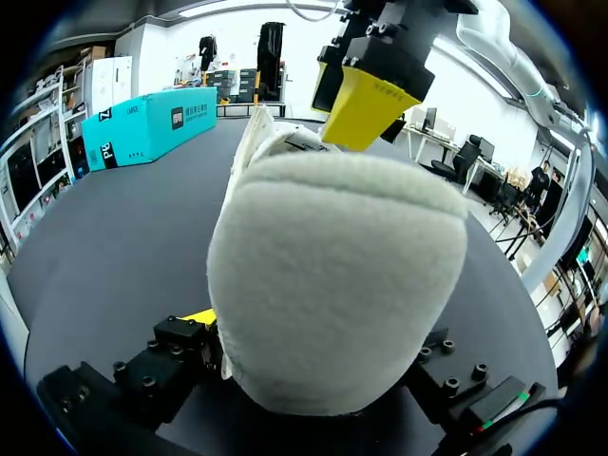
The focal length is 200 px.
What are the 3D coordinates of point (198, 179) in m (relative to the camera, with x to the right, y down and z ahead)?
(-0.161, -0.083, 0.274)

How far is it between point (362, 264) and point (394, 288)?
0.033 ft

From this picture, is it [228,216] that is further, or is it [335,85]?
[335,85]

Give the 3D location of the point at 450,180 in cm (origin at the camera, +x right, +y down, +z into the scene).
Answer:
(212.4, -74.3, 222.7)

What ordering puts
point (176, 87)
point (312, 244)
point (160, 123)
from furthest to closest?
point (176, 87)
point (160, 123)
point (312, 244)

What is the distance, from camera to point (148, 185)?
0.821 ft

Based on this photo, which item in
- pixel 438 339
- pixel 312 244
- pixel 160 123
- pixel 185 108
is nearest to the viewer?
pixel 312 244

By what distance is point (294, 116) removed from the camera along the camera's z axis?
266.7 cm

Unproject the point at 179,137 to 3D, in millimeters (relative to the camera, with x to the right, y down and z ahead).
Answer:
(-320, -248, 406)

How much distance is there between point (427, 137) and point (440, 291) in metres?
3.259

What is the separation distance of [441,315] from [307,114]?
311.9 cm

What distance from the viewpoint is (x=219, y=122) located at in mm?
700

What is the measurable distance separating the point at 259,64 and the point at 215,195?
2304 millimetres

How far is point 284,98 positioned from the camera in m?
2.454

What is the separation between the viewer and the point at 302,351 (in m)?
0.046

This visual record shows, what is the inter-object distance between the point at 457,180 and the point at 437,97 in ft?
5.122

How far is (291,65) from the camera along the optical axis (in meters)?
2.128

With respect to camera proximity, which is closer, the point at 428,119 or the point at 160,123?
the point at 160,123

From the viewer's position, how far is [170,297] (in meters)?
0.124

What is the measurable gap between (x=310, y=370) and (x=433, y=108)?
3397 millimetres

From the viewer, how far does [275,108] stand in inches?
98.48

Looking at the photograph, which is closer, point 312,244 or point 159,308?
point 312,244

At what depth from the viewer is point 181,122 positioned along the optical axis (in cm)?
39.7
